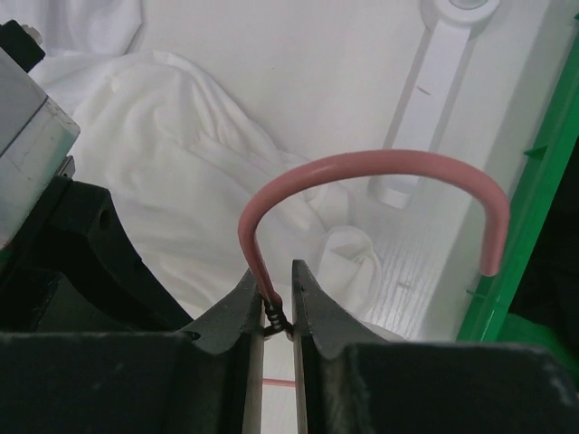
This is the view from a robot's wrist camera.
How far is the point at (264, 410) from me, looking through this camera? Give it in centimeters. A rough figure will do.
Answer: I'd say 30 centimeters.
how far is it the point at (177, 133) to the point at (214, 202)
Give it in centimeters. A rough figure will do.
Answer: Around 7 centimeters, point to point.
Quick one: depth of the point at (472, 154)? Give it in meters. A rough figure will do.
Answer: Maybe 0.30 meters.
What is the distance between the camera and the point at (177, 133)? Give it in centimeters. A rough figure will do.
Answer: It's roughly 32 centimeters from the lens.
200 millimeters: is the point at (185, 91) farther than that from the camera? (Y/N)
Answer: Y
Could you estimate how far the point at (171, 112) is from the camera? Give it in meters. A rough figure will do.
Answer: Depth: 0.31 meters.
